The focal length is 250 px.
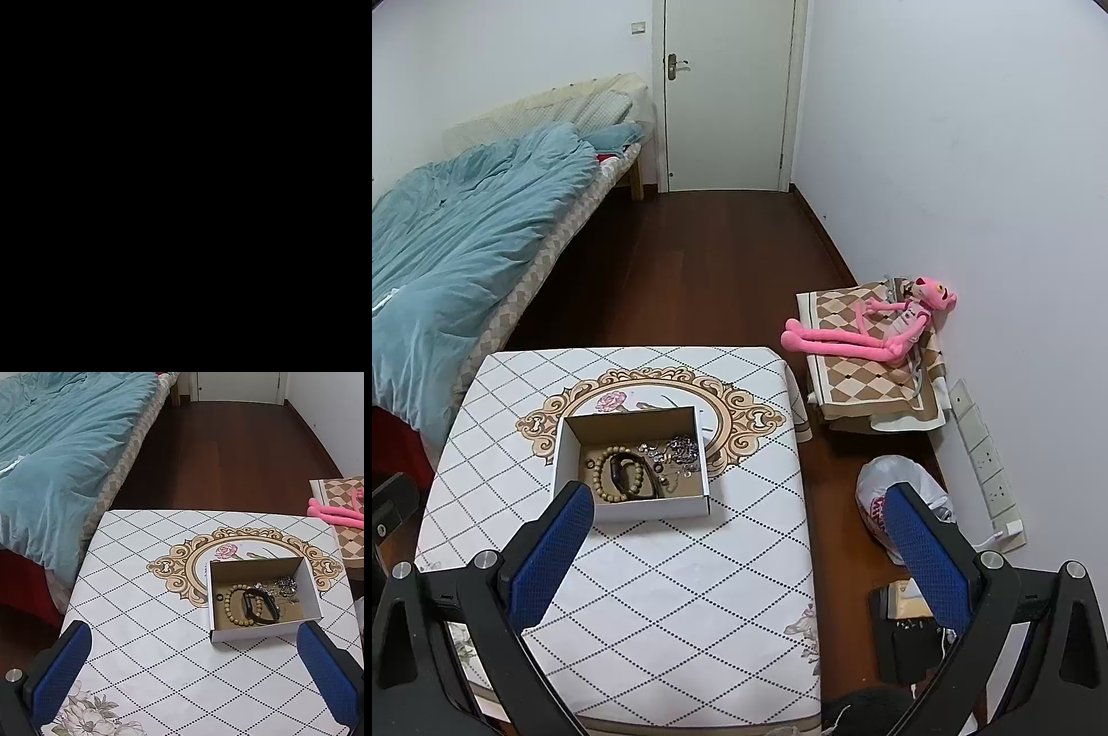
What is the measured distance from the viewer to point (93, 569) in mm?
514

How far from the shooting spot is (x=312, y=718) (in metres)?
0.304

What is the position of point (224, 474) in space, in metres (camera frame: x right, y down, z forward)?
(0.248, -0.465, 1.408)

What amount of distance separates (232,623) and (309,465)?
1471mm

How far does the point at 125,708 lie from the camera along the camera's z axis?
0.346 m

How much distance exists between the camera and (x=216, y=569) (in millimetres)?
443

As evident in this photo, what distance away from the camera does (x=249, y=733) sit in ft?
1.010

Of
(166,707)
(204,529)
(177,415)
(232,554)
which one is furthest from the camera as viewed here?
(177,415)

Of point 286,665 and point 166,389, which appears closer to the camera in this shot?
point 286,665

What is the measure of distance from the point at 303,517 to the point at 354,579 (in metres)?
0.513

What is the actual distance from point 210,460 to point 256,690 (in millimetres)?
1416

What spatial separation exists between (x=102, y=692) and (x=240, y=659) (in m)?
0.242

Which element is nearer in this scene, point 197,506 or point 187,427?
point 197,506

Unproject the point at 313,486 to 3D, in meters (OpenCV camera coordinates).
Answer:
(0.598, -0.309, 0.994)

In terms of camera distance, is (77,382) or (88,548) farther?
(77,382)

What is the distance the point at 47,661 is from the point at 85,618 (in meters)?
0.400

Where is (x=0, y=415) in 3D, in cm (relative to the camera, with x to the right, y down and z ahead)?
(-118.9, -88.4, 111.5)

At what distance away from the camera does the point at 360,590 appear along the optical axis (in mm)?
858

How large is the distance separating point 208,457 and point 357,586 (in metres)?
1.161

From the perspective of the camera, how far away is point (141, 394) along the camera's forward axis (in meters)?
0.900

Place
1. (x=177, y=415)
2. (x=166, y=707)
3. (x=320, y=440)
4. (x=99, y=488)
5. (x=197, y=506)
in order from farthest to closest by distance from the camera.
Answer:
(x=177, y=415) → (x=320, y=440) → (x=197, y=506) → (x=99, y=488) → (x=166, y=707)

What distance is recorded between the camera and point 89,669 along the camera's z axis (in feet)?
1.272

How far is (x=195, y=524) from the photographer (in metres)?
0.569
